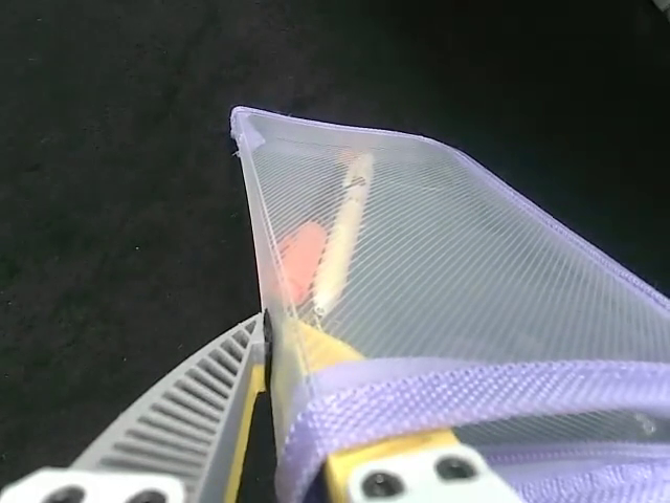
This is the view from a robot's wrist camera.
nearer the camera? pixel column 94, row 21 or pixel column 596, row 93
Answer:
pixel column 94, row 21
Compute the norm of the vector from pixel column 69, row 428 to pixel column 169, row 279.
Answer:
around 0.084 metres
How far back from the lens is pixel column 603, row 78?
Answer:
around 0.315 metres
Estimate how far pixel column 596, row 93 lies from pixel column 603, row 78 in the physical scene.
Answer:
around 0.013 metres
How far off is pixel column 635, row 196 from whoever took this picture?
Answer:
around 0.309 metres
